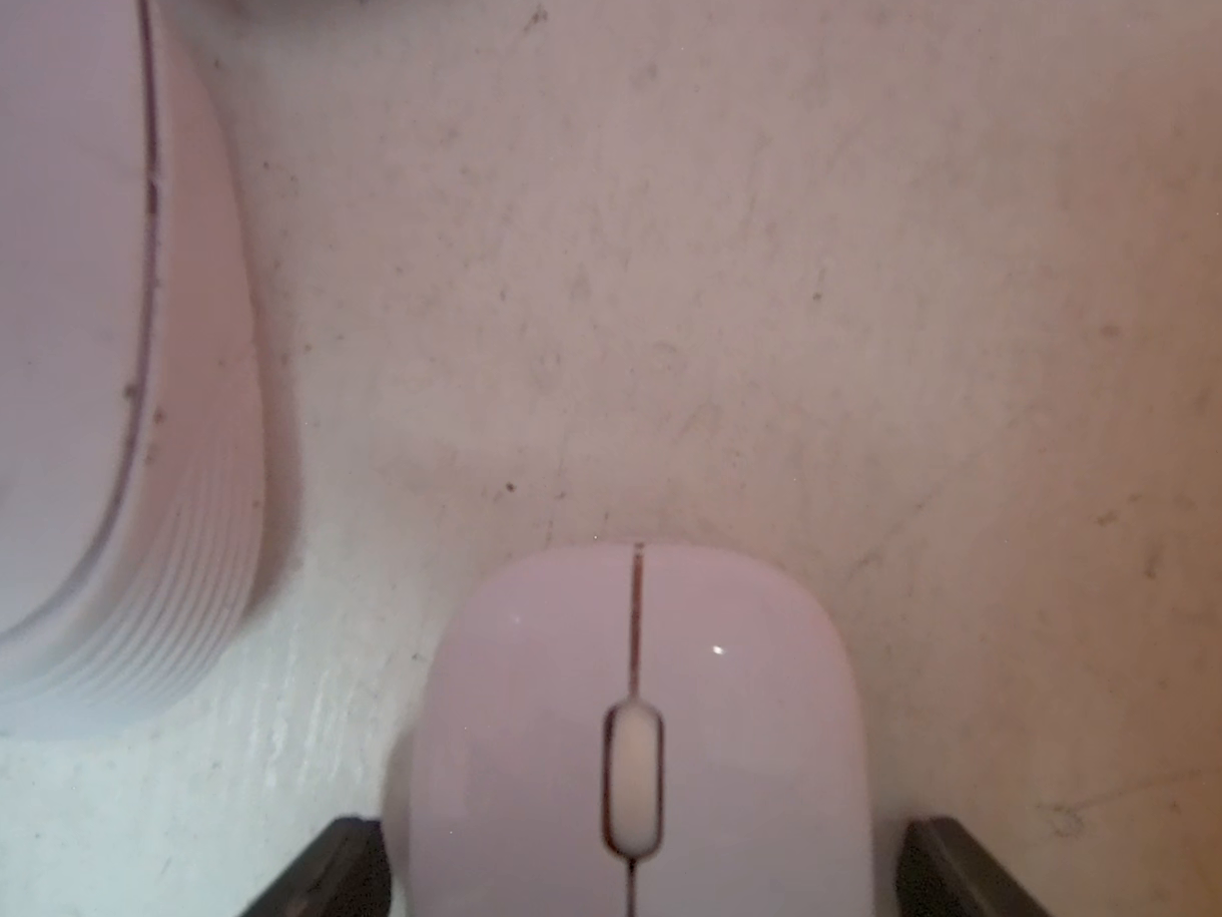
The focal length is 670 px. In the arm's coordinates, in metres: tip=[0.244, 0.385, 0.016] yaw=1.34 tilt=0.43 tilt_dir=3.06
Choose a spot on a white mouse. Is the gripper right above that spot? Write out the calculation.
White mouse: at (632, 814)
Where the gripper would land: (671, 834)
Offset right in the picture ≈ -0.003 m
Offset up in the picture ≈ 0.014 m
Picture right, in the arm's axes = (cos(yaw), sin(yaw)) = (cos(1.34), sin(1.34)) = (0.229, 0.973)
Picture up, in the arm's axes = (-sin(yaw), cos(yaw)) = (-0.973, 0.229)
Move = offset right · picture right + offset up · picture up = -0.003 · (0.229, 0.973) + 0.014 · (-0.973, 0.229) = (-0.014, 0.000) m
Target = tip + move = (0.244, 0.385) + (-0.014, 0.000) = (0.230, 0.385) m
Length of the move = √((-0.014)² + 0.000²) = 0.014 m
Lined up (within 0.02 m)? 0.014 < 0.02, so yes
